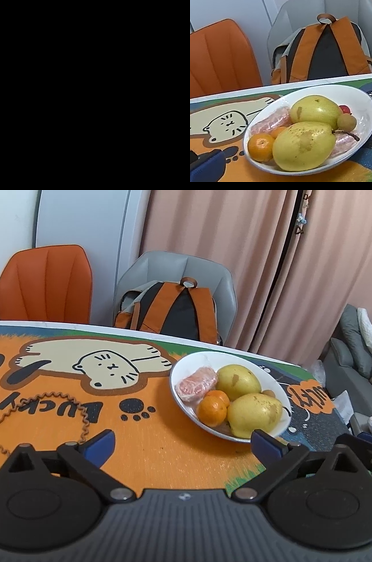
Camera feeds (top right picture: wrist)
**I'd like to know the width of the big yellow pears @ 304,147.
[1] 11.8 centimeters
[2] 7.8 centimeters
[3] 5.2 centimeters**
2

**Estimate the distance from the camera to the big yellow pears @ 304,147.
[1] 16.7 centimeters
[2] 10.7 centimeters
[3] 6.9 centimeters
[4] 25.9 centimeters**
4

